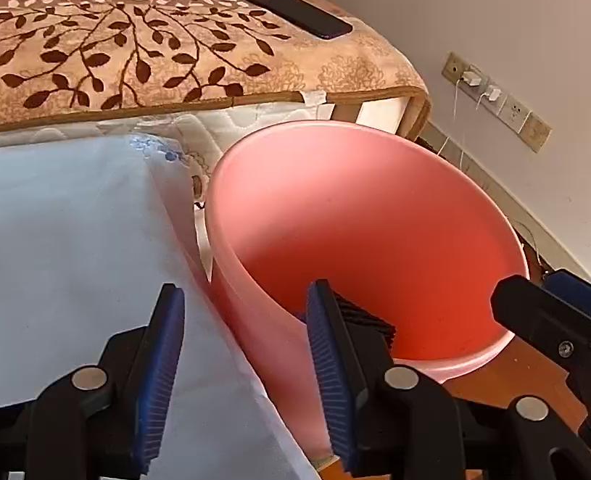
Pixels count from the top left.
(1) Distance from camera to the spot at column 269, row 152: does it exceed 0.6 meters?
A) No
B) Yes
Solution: A
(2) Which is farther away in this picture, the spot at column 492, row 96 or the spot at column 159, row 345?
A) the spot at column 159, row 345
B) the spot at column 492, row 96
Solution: B
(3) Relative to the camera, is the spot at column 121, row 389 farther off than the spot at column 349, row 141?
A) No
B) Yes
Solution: A
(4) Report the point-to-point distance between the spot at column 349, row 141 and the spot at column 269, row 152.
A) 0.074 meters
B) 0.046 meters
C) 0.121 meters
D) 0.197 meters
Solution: A
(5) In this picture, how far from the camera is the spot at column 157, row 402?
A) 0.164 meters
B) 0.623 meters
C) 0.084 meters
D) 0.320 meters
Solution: C
